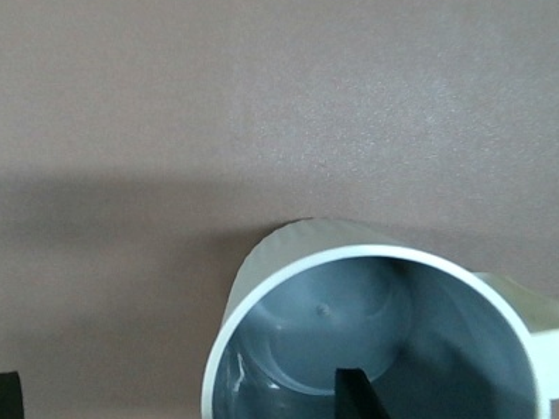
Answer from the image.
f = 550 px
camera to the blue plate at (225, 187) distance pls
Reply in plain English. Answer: I'd need a view that shows the blue plate, and this one doesn't.
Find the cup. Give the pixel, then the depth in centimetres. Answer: (381, 325), 22.6 cm
